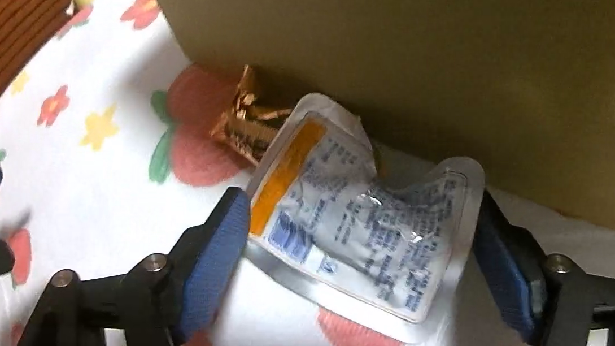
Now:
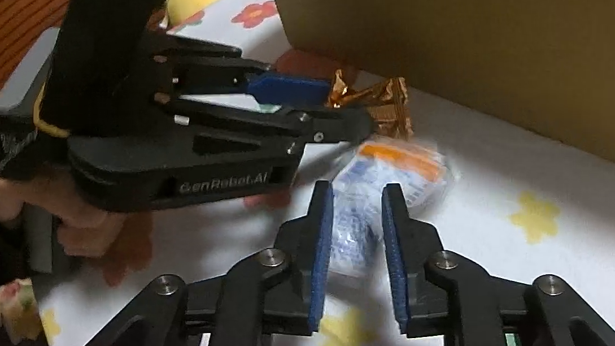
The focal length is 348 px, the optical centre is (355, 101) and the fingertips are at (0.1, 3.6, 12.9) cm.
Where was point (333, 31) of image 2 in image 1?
[233, 44]
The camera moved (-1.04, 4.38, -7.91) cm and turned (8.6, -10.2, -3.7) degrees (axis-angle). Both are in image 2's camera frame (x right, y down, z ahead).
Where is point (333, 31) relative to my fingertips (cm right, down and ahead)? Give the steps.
Match in image 1: (233, 44)
Lens distortion: small
Corrected for the turn = (233, 44) rotated by (-8.6, 10.2, 3.7) degrees = (302, 93)
Shift in y = 93 - 31 = 62 px
Pixels from centre = 93 - 101 = -8 px
Depth = (focal length · move down - pixels from centre · move ahead) / shift = (348 · 4.38 - (-8) · (-7.91)) / 62 = (1524.24 - 63.28) / 62 = 1460.96 / 62 = 23.6 cm
Right of the camera = (x - centre x) · depth / focal length = (333 - 355) · 23.6 / 348 = -1.5 cm
Down from the camera = (y - centre y) · depth / focal length = (31 - 101) · 23.6 / 348 = -4.7 cm
Offset = (right, down, depth) - fingertips = (-1.5, -4.7, 23.6) - (0.1, 3.6, 12.9) = (-1.6, -8.3, 10.7) cm
Between the fingers? no
